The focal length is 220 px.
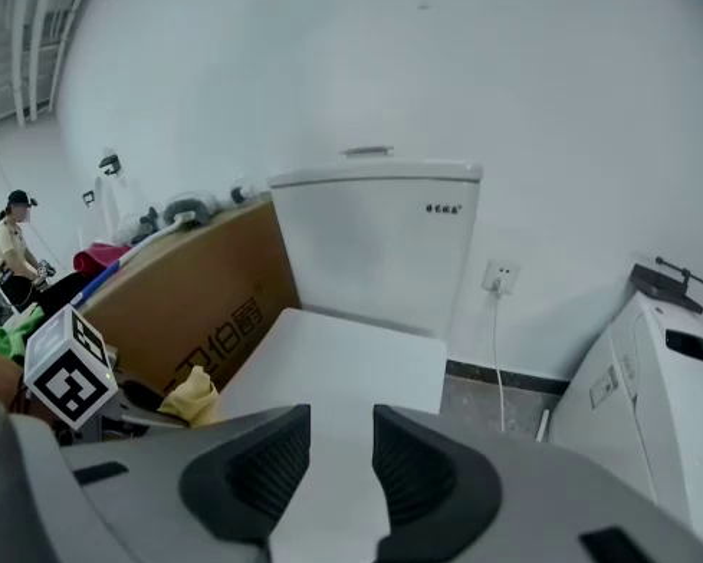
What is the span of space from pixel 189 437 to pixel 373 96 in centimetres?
60.4

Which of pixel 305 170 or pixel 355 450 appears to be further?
pixel 305 170

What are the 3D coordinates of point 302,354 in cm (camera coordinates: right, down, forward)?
(-9.4, 14.1, 39.8)

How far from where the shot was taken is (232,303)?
467mm

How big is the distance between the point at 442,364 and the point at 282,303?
1.559ft

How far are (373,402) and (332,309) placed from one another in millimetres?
245

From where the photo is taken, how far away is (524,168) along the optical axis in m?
0.385

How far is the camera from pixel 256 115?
1.685ft

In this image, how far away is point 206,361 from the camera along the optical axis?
0.406 meters

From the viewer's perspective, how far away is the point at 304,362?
383 millimetres

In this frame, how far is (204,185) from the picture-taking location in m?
0.722

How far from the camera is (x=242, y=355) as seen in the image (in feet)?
1.651

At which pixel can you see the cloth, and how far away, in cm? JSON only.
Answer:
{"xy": [191, 394], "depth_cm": 21.1}

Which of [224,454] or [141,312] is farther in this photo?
[141,312]

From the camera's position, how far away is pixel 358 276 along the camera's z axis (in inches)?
16.92

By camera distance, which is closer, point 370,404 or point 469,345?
point 370,404

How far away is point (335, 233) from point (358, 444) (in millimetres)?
353

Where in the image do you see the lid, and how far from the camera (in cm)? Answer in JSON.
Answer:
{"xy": [329, 394], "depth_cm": 33.2}

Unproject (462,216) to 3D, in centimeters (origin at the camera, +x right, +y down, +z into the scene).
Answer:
(16.5, -9.8, 30.1)
